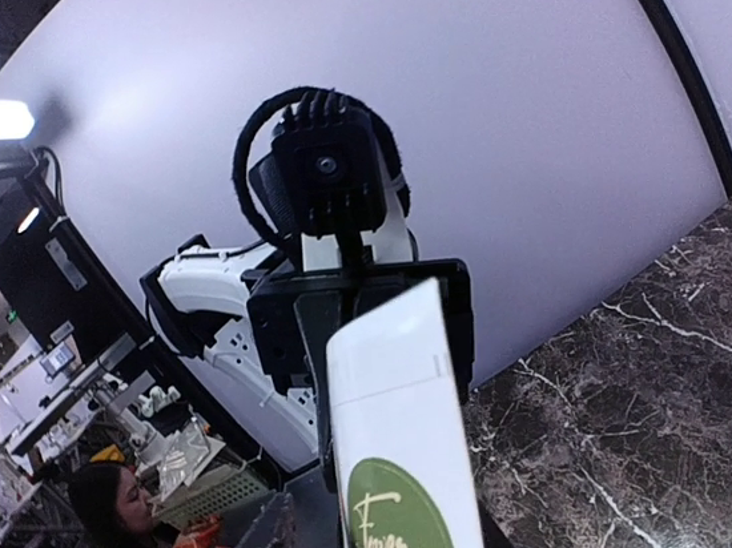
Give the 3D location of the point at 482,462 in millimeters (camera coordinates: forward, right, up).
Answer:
(544, 150, -243)

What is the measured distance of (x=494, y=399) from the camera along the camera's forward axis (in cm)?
63.9

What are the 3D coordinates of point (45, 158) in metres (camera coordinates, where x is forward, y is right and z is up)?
(0.616, -0.533, 0.193)

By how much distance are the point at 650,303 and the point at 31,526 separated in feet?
11.288

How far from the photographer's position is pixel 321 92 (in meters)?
0.158

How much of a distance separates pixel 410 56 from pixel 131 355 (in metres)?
0.746

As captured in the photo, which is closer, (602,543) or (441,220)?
(602,543)

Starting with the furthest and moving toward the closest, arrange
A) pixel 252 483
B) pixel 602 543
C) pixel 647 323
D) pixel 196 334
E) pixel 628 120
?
pixel 252 483 > pixel 628 120 > pixel 647 323 > pixel 196 334 > pixel 602 543

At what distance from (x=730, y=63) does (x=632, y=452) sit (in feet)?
1.971

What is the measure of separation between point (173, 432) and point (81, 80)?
1.000 metres

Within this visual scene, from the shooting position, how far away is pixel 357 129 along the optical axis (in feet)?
0.491

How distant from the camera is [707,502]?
294 mm

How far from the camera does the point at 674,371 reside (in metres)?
0.447

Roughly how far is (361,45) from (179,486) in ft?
2.677

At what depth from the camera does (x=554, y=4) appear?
0.578m

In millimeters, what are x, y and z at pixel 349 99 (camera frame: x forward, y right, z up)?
(155, -6, 62)

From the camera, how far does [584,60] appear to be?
23.75 inches

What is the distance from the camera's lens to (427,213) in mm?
662

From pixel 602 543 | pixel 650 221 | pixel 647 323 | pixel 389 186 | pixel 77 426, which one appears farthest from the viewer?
pixel 77 426

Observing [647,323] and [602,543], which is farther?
[647,323]

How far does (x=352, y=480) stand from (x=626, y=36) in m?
0.785

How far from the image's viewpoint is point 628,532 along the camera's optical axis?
0.328 metres
